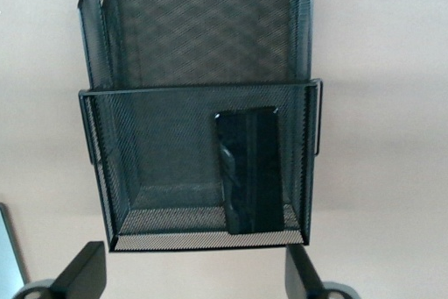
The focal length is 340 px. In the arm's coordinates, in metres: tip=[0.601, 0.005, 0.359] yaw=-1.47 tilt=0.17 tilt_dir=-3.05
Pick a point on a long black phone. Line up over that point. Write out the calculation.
Long black phone: pixel (248, 174)
Spot straight below the gripper: (209, 126)
Offset right in the picture: about 0.045 m
Offset up in the picture: about -0.055 m
Picture right, in the arm's axes = (cos(yaw), sin(yaw)) = (cos(-1.47), sin(-1.47)) = (0.101, -0.995)
Picture up, in the arm's axes = (-sin(yaw), cos(yaw)) = (0.995, 0.101)
Move = offset right * picture right + offset up * picture up = 0.045 * (0.101, -0.995) + (-0.055) * (0.995, 0.101) = (-0.050, -0.050) m
New position = tip + move = (0.601, 0.005) + (-0.050, -0.050) = (0.551, -0.045) m
Length of the move = sqrt((-0.050)^2 + (-0.050)^2) = 0.071 m
Lined up before moving (within 0.02 m)? 0.071 >= 0.02, so no
